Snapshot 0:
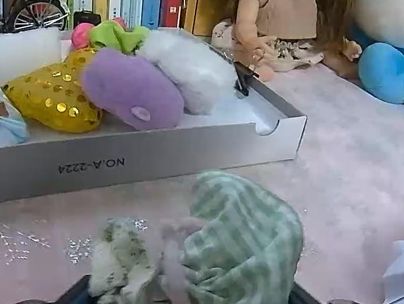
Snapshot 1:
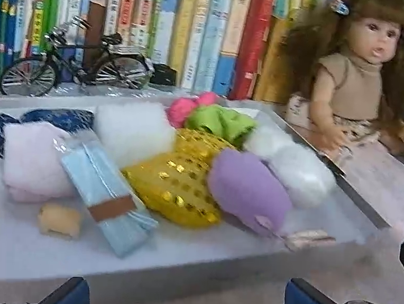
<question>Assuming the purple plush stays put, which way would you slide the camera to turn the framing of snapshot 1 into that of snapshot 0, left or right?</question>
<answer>Right.</answer>
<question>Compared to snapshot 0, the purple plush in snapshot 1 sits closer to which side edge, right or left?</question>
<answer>Right.</answer>
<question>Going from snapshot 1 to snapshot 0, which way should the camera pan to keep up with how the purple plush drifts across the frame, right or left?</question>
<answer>Left.</answer>
